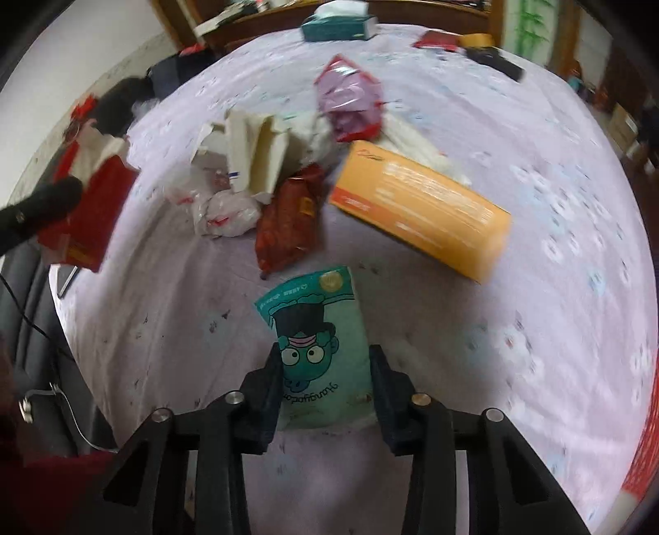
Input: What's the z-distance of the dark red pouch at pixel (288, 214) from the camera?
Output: 13.9 centimeters
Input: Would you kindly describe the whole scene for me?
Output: A round table covered with a pale floral cloth holds an assortment of packets, wrappers and boxes. A black two-jawed gripper reaches in from the bottom of the view, and another dark device holding something red is visible at the left.
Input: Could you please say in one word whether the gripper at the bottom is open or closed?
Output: Open
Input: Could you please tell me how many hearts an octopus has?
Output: Three hearts
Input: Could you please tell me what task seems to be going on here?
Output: Picking up a packet
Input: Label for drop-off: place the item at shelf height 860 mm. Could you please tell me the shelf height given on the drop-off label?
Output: 860 mm
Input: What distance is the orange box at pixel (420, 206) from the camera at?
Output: 11.7 centimeters
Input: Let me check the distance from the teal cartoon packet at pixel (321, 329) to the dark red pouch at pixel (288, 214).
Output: 7.2 centimeters
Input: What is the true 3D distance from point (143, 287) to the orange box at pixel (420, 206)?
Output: 21.5 centimeters
